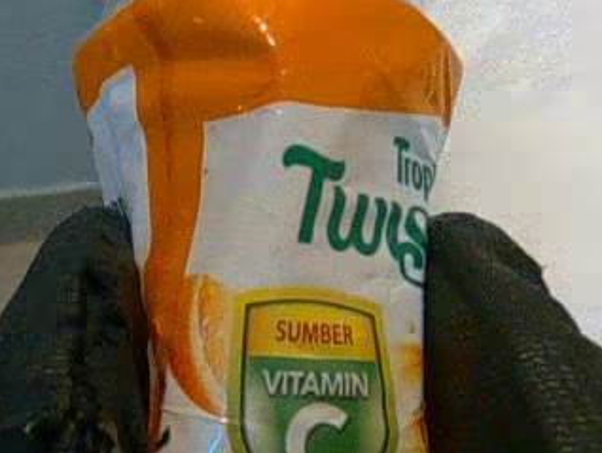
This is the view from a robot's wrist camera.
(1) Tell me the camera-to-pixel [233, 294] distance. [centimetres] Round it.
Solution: Around 7 cm.
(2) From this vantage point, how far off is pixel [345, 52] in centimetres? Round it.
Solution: Around 8 cm.
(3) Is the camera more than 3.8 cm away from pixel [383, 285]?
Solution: Yes.
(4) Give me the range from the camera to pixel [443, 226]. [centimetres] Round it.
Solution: Around 9 cm.
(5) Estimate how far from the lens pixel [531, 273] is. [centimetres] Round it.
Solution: Around 8 cm.
